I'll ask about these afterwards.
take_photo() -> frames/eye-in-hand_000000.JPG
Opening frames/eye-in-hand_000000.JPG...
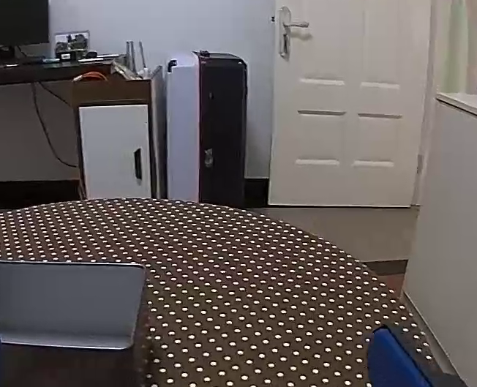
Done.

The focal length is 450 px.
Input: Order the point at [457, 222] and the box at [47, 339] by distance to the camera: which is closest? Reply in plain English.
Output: The box at [47, 339], I think.
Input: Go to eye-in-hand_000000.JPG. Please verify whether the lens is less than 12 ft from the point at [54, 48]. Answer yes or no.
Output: yes
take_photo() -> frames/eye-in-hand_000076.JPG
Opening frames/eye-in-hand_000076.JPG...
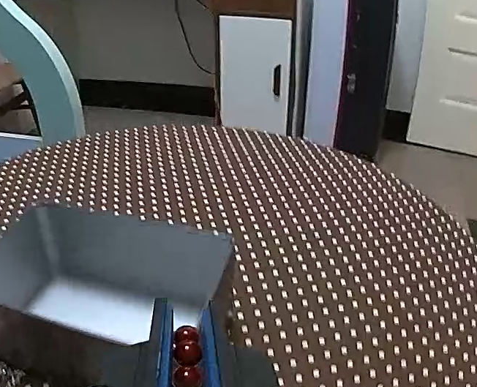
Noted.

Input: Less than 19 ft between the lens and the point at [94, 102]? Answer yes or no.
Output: yes
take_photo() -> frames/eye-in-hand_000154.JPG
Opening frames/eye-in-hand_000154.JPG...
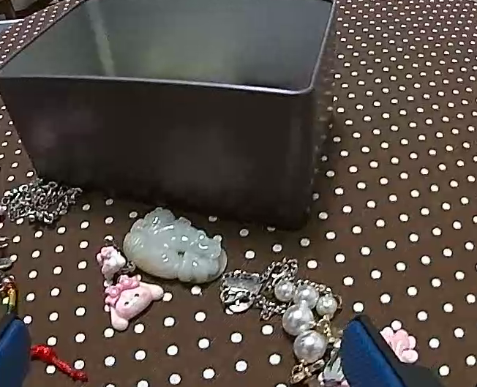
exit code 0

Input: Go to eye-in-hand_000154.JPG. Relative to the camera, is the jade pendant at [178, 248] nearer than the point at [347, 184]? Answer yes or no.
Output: yes
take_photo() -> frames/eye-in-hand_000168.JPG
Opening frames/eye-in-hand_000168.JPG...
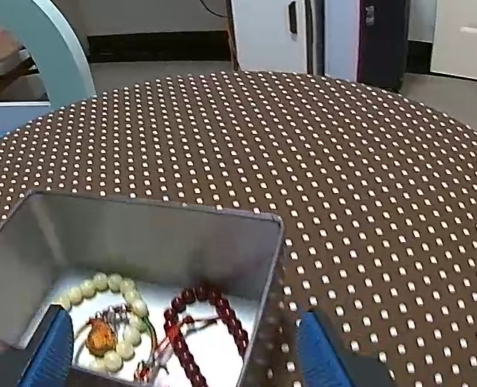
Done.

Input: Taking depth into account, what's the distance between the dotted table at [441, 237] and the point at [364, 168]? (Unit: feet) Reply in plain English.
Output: Around 0.3 ft.
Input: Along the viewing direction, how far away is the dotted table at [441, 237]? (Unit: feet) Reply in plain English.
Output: The depth is 0.9 ft.
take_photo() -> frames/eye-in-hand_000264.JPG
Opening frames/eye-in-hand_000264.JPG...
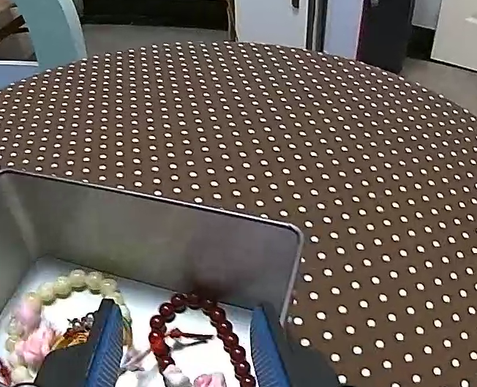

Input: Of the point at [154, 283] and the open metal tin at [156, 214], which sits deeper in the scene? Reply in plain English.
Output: The farther one is the point at [154, 283].
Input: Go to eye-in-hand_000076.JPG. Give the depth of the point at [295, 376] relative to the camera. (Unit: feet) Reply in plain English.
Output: 0.9 ft from the camera.
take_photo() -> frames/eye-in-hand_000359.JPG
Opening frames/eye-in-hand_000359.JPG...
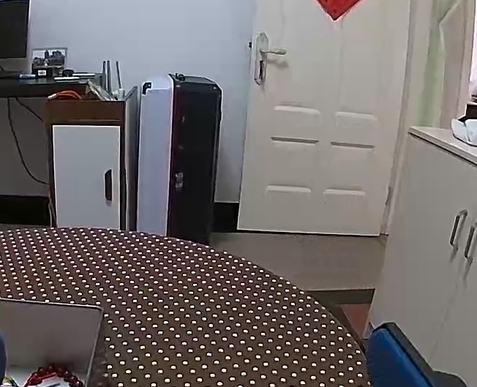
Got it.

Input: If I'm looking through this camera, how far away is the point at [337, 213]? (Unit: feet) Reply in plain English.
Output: About 8.0 ft.
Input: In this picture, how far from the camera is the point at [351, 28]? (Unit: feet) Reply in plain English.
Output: It's 7.0 ft away.
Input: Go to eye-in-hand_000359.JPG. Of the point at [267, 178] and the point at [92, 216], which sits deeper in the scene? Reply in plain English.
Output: The point at [267, 178] is deeper.
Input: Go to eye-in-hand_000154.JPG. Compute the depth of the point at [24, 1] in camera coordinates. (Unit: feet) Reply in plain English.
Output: The point at [24, 1] sits about 5.1 ft away.
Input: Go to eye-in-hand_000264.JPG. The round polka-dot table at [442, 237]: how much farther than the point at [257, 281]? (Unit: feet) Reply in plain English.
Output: 0.2 ft farther.
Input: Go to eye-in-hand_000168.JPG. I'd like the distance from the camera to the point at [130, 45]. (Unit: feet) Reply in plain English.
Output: 7.9 ft.
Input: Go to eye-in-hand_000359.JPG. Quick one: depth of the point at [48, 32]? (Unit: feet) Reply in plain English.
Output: That's 6.6 ft.
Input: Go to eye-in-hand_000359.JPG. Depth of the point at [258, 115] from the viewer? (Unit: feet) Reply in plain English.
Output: Its depth is about 7.3 ft.
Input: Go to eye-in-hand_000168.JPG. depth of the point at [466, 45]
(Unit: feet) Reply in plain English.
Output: Maybe 6.1 ft.
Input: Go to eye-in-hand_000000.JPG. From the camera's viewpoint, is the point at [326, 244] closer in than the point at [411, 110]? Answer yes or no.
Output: yes
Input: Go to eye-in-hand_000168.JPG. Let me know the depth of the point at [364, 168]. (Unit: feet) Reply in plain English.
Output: Looks like 1.1 ft.
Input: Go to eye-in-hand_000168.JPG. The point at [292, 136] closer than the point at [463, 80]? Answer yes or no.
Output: yes
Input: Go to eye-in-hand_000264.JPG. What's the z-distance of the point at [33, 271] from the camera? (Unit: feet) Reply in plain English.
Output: 0.8 ft from the camera.
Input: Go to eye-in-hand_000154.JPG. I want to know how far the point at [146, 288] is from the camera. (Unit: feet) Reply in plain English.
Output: That's 0.6 ft.
